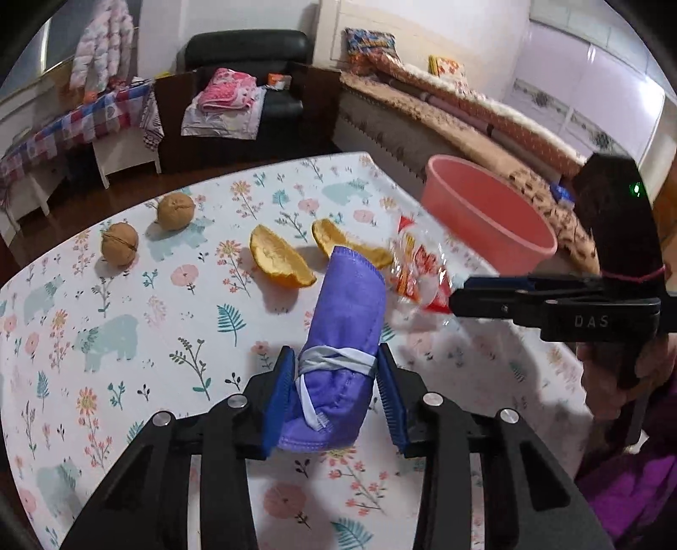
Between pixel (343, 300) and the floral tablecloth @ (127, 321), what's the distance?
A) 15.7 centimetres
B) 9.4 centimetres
A
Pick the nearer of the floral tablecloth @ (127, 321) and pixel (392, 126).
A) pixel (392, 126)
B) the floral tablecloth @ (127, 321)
B
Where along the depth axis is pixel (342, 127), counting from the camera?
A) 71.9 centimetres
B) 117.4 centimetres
B
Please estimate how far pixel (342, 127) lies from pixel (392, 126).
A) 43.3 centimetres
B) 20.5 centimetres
A
